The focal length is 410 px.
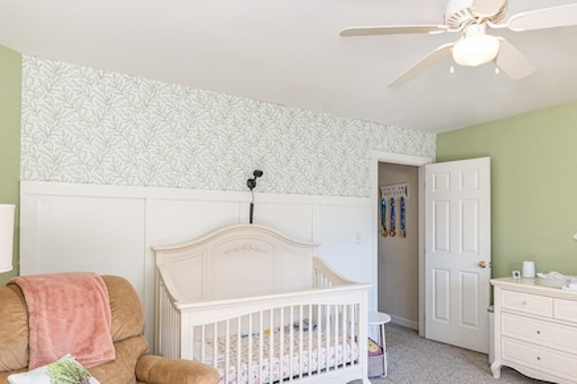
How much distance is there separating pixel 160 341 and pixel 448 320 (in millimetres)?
2924

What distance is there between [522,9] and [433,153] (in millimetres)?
2870

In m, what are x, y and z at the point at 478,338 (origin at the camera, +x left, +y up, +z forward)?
(-1.89, -1.46, 3.90)

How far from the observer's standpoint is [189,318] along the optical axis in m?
2.39

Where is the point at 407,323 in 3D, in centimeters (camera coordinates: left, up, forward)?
(-149, -165, 499)

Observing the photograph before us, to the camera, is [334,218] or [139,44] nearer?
[139,44]

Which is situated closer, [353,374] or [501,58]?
[501,58]

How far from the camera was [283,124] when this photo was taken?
12.5 feet

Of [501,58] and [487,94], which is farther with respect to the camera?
[487,94]

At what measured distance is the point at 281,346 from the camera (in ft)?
8.69

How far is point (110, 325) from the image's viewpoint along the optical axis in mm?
2286

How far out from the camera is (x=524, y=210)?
380 cm

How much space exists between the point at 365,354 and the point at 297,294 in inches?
30.0

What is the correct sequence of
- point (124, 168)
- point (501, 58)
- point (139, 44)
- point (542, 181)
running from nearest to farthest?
point (501, 58) < point (139, 44) < point (124, 168) < point (542, 181)

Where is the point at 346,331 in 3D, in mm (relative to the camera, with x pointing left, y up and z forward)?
(-434, -1036, 2983)

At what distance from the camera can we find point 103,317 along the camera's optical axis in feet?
7.37

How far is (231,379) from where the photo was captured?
8.21 feet

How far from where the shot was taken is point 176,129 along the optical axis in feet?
10.9

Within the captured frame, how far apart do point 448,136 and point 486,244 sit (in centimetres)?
134

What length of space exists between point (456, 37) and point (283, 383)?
2.35 metres

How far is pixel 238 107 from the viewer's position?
142 inches

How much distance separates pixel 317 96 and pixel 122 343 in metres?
2.34

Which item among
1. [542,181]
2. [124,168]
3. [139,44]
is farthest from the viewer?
[542,181]
